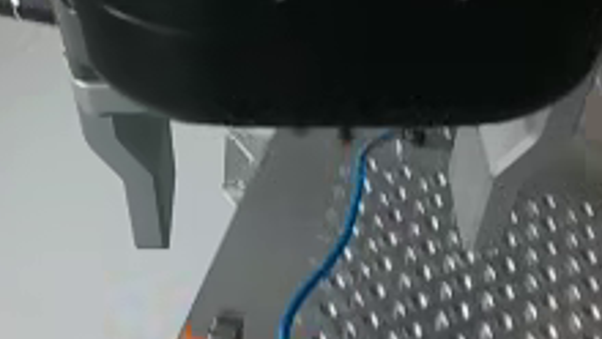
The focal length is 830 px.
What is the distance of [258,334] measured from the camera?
37.4cm

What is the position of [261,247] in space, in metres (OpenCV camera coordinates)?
(-0.020, 0.040, 0.422)

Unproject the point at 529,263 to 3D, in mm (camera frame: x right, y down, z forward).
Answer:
(116, 48, 429)

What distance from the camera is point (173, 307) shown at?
134.7 centimetres

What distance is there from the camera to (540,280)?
1.378 feet

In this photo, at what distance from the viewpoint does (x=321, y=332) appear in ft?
1.243

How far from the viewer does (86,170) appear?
1591 mm

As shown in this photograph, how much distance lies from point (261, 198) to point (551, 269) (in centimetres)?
15.4

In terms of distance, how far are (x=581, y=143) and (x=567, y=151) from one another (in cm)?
1.5

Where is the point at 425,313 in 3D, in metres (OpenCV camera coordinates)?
(0.058, 0.068, 0.394)

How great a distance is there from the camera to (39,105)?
1.747 metres

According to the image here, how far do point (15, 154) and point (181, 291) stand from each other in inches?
19.01

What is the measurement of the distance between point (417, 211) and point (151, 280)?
39.13 inches

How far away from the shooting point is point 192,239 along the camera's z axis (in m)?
1.478

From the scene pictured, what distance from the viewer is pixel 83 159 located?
1620 mm

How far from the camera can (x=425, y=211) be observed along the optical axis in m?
0.456
